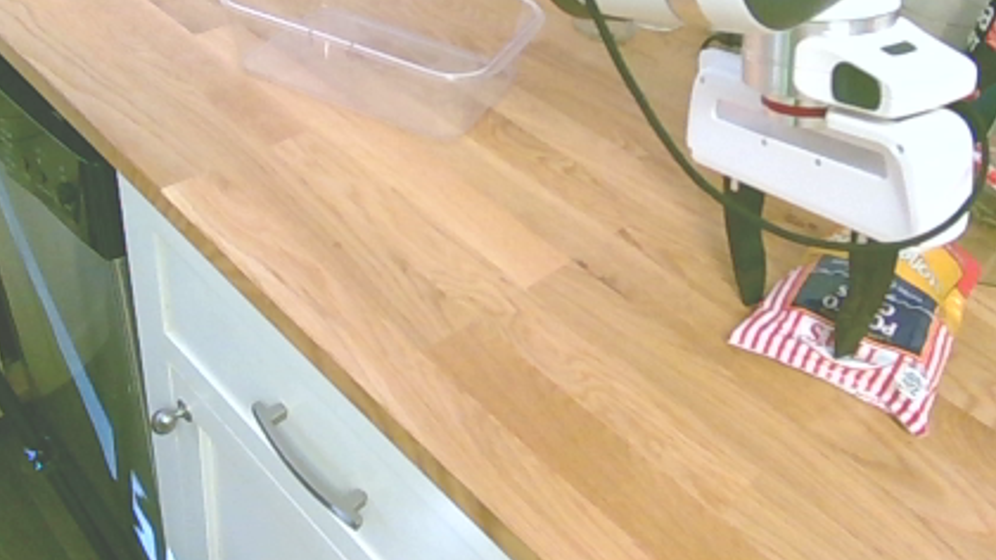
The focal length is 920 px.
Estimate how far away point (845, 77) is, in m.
0.50
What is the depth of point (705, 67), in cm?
63.0
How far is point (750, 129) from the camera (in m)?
0.60
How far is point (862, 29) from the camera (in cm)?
50.8
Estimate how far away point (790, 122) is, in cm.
57.1
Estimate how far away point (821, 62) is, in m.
0.51
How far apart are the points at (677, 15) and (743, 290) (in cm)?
25.9
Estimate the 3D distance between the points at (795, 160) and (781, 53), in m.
0.08
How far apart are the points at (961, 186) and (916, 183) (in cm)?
2.9
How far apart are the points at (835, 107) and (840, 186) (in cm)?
5.1
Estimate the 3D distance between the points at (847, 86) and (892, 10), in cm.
5.7
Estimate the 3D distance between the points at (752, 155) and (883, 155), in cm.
10.2
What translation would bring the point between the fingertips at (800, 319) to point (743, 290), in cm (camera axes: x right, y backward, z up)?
-2.8, -3.1, 1.6
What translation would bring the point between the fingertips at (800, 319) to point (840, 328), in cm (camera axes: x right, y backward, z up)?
0.6, 4.8, 0.0
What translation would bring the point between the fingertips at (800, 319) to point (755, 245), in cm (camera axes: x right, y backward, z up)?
-2.5, -1.7, 4.9
